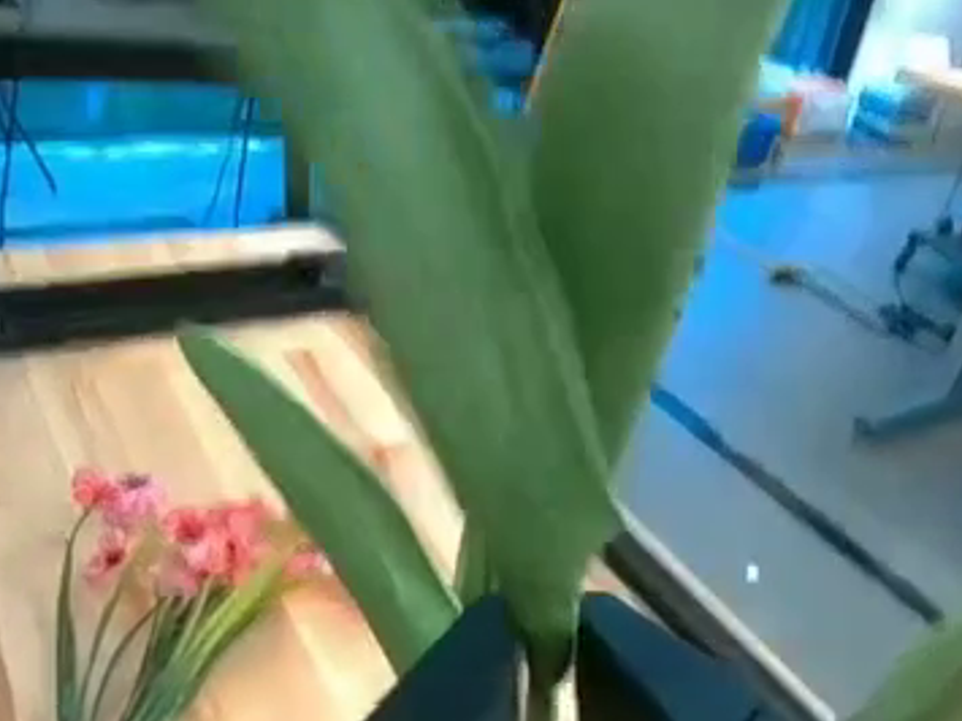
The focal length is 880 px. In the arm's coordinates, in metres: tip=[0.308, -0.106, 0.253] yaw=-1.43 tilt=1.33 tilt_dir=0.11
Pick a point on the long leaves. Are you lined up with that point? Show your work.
Long leaves: at (483, 313)
Spot straight below the gripper: (554, 627)
Error right in the image ≈ -0.013 m
Error up in the image ≈ 0.014 m
Image right, in the arm's axes = (cos(yaw), sin(yaw)) = (cos(-1.43), sin(-1.43)) = (0.140, -0.990)
Image up, in the arm's axes = (-sin(yaw), cos(yaw)) = (0.990, 0.140)
Move = error right × image right + error up × image up = -0.013 × (0.140, -0.990) + 0.014 × (0.990, 0.140) = (0.012, 0.015) m
New position = tip + move = (0.308, -0.106) + (0.012, 0.015) = (0.320, -0.091) m
Distance to move = √(0.012² + 0.015²) = 0.019 m
Lined up (within 0.02 m)? 0.019 < 0.02, so yes
